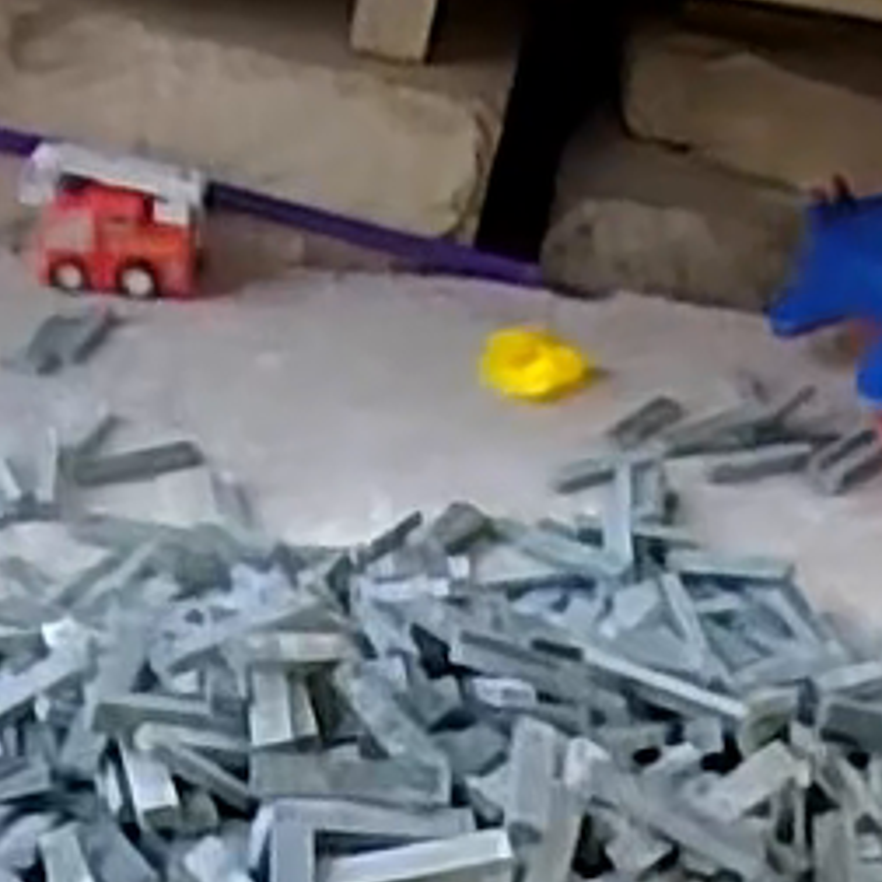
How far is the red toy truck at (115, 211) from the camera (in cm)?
112.6
